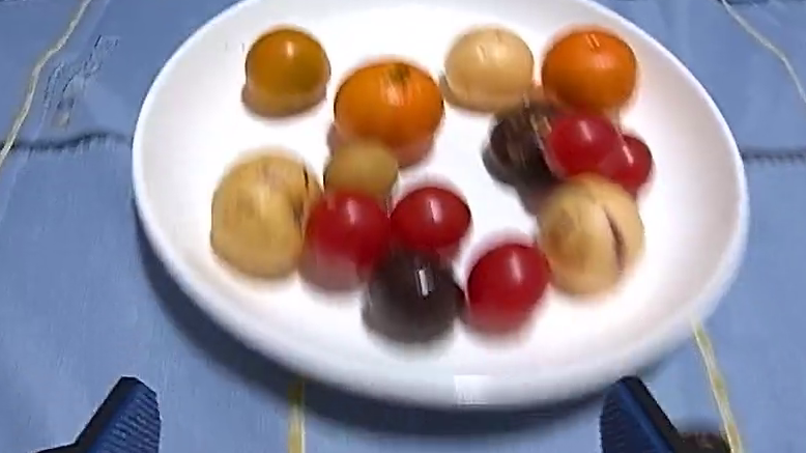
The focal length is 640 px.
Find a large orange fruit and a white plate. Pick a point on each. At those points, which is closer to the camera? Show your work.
Large orange fruit: at (390, 100), depth ≈ 25.2 cm
White plate: at (373, 11), depth ≈ 33.4 cm
Compare the depths: 25.2 < 33.4
Closer to the camera: large orange fruit
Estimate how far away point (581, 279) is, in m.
0.220
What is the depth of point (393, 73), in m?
0.254
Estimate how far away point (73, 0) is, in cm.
38.5
